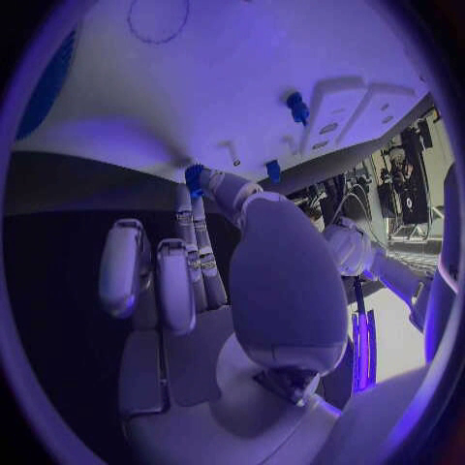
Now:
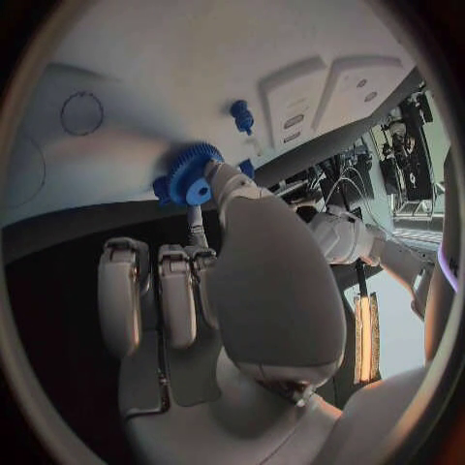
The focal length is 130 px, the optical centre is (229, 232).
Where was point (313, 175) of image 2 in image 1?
[313, 194]
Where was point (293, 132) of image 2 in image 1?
[322, 139]
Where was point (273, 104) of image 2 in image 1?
[322, 106]
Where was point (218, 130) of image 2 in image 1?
[269, 116]
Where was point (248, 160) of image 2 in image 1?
[275, 161]
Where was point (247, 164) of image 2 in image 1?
[274, 164]
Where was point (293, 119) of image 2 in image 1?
[328, 126]
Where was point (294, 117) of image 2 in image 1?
[329, 125]
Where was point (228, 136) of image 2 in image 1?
[273, 126]
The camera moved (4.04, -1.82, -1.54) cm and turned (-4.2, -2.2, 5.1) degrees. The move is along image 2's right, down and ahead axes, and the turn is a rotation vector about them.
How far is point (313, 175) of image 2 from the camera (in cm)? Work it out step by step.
In image 1: (313, 194)
Lens distortion: too large to triangulate
Estimated depth ≈ 113.1 cm
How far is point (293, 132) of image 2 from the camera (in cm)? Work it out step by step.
In image 1: (322, 139)
Lens distortion: too large to triangulate
Estimated depth ≈ 13.3 cm
